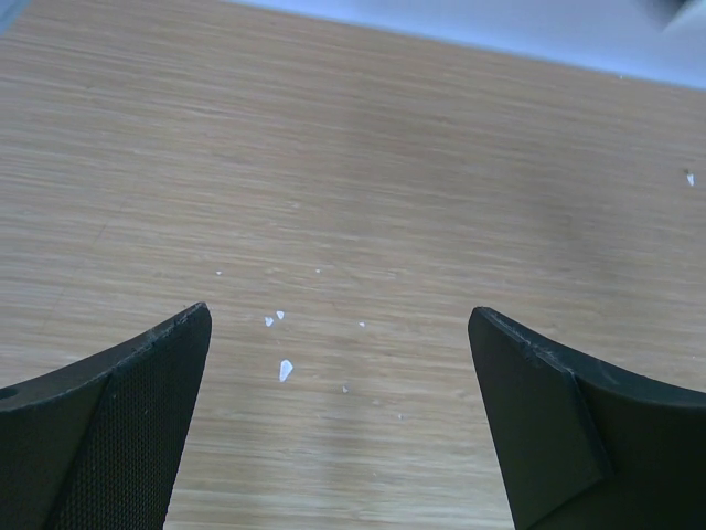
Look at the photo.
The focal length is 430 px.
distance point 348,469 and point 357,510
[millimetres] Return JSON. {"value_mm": 25}
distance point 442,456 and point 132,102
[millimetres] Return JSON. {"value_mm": 438}
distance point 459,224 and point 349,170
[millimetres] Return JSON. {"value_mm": 122}
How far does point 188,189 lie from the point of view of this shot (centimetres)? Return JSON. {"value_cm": 39.1}
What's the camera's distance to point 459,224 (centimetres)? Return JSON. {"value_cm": 42.0}
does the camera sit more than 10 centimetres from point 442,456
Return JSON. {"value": true}
